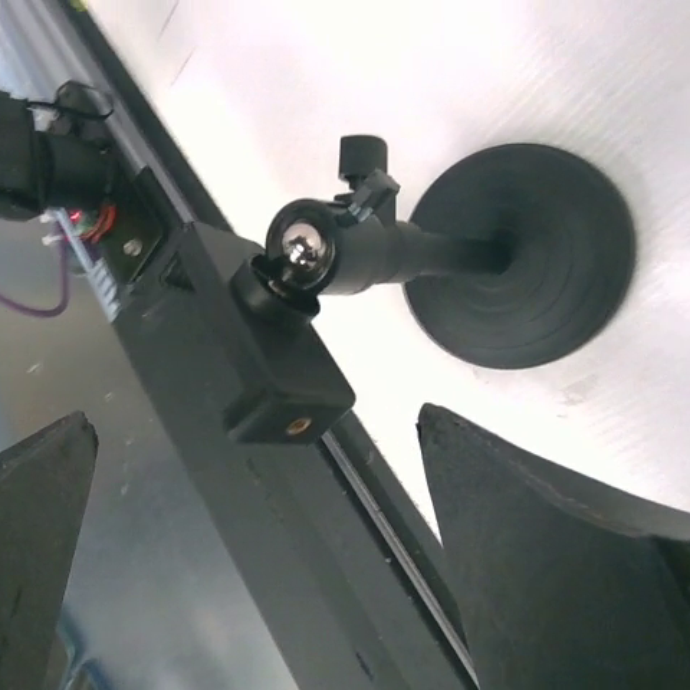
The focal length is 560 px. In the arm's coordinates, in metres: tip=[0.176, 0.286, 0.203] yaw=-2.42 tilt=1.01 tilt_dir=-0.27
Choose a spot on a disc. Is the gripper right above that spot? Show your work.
Disc: at (536, 197)
Going straight down, the gripper lands at: (256, 418)
Gap right in the picture ≈ 0.018 m
Gap up in the picture ≈ 0.079 m
Picture right, in the arm's axes = (cos(yaw), sin(yaw)) = (cos(-2.42), sin(-2.42)) = (-0.751, -0.661)
Picture up, in the arm's axes = (-sin(yaw), cos(yaw)) = (0.661, -0.751)
Move = gap right × picture right + gap up × picture up = 0.018 × (-0.751, -0.661) + 0.079 × (0.661, -0.751) = (0.039, -0.071) m
Goal = tip + move = (0.176, 0.286) + (0.039, -0.071) = (0.215, 0.215) m
Length of the move = √(0.039² + (-0.071)²) = 0.081 m
Lined up (within 0.02 m)? 0.081 ≥ 0.02, so no
